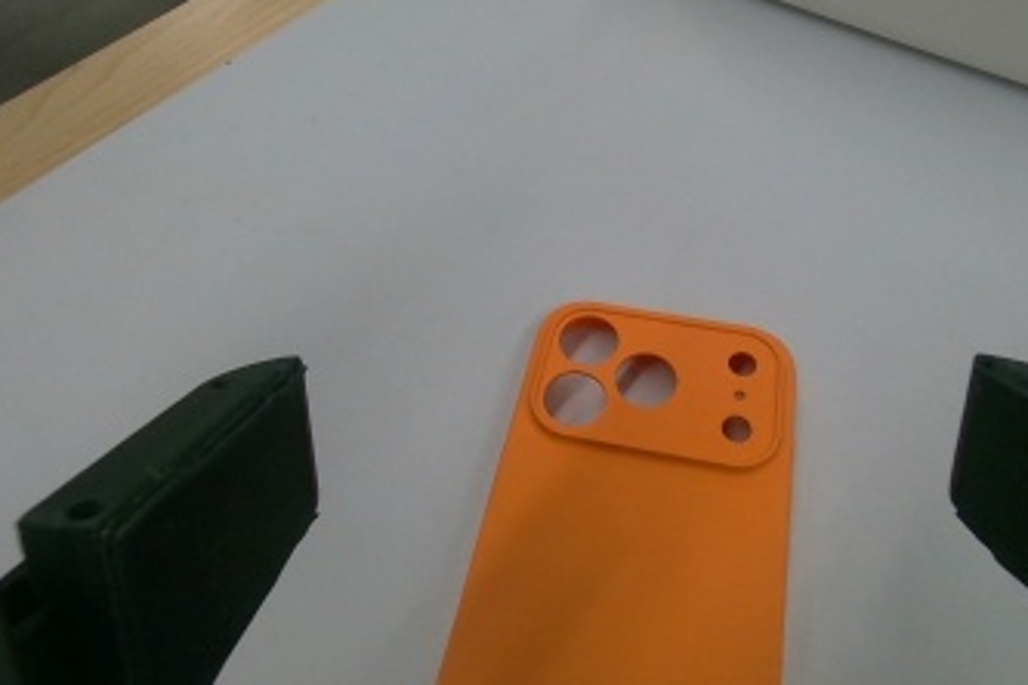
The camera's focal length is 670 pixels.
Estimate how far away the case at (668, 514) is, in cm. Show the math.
Physical size ≈ 7.4 cm
Opposite edges: (489, 504), (788, 522)
Apparent size = √((788 - 489)² + (522 - 504)²) = 300 px
Depth = focal length × physical size / apparent size = 670 × 7.4 / 300 = 16.5 cm
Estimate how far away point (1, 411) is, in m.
0.20
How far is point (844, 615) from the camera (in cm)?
16.3
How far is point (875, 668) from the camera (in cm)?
15.7
